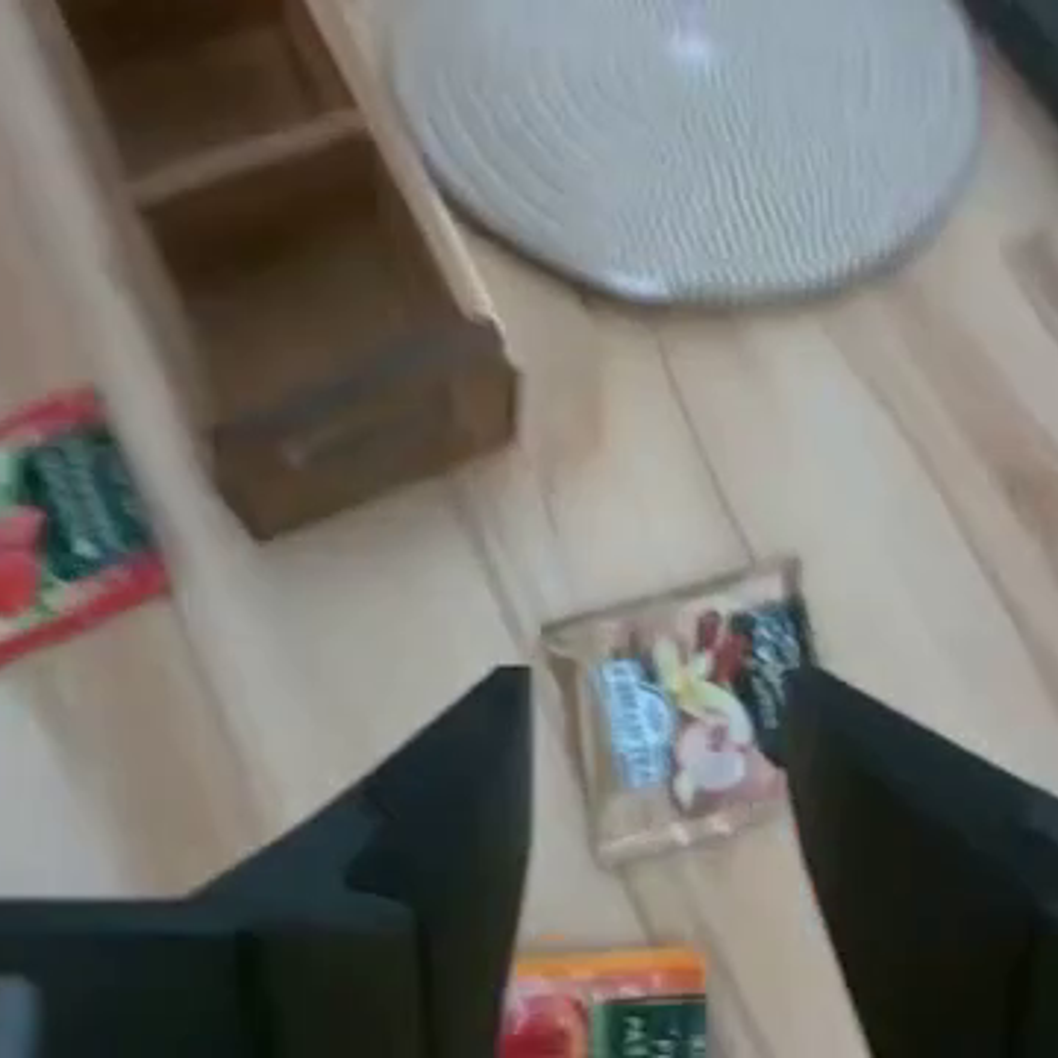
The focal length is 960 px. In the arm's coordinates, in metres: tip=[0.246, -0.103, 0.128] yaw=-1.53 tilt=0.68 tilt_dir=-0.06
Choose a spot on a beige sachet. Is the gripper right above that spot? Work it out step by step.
Beige sachet: pixel (683, 706)
Where the gripper would land: (562, 783)
Error right in the image ≈ 0.032 m
Error up in the image ≈ 0.020 m
Image right, in the arm's axes = (cos(yaw), sin(yaw)) = (cos(-1.53), sin(-1.53)) = (0.041, -0.999)
Image up, in the arm's axes = (-sin(yaw), cos(yaw)) = (0.999, 0.041)
Move = error right × image right + error up × image up = 0.032 × (0.041, -0.999) + 0.020 × (0.999, 0.041) = (0.021, -0.031) m
Goal = tip + move = (0.246, -0.103) + (0.021, -0.031) = (0.267, -0.134) m
Length of the move = √(0.021² + (-0.031)²) = 0.037 m
Lined up (within 0.02 m)? 0.037 ≥ 0.02, so no
